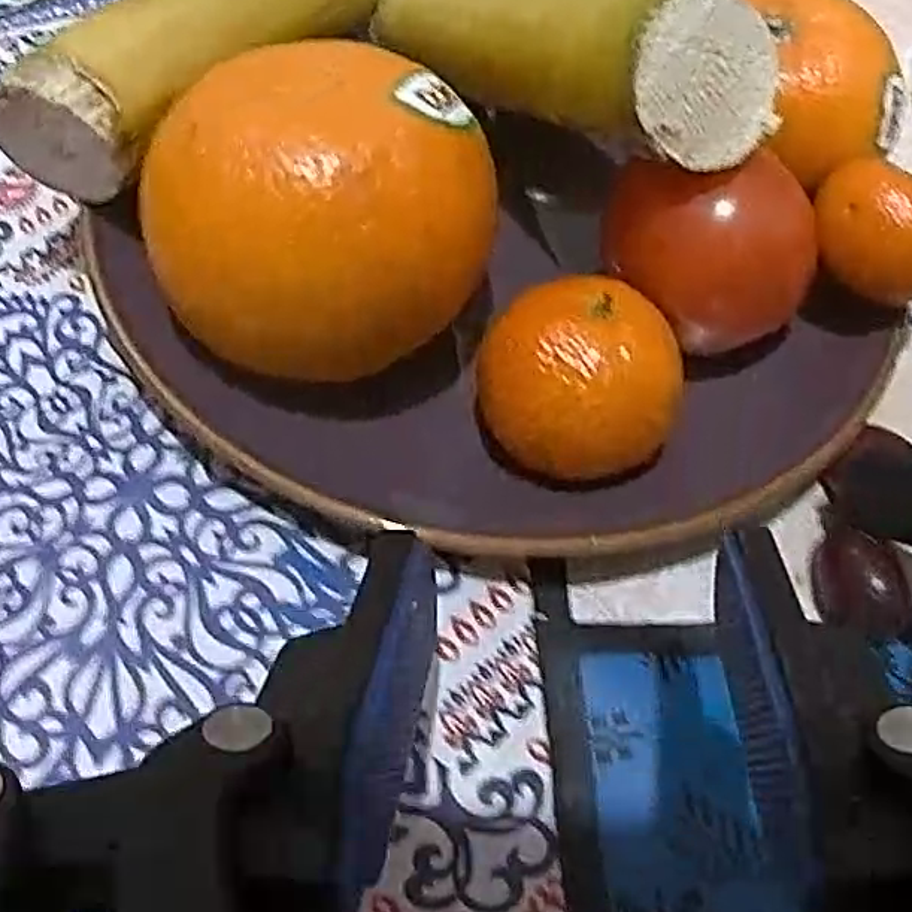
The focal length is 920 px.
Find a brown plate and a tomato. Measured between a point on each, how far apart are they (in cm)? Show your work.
Brown plate: pixel (394, 447), depth ≈ 16.5 cm
Tomato: pixel (726, 253), depth ≈ 17.5 cm
Offset in the image plane ≈ 7.2 cm
Depth offset = 17.5 - 16.5 = 1.0 cm
Straight-line distance = √(offset in the image plane² + depth offset²) = √(7.2² + 1.0²) = 7.3 cm
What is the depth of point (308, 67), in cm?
14.8
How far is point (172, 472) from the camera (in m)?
0.16
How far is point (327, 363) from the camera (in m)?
0.15
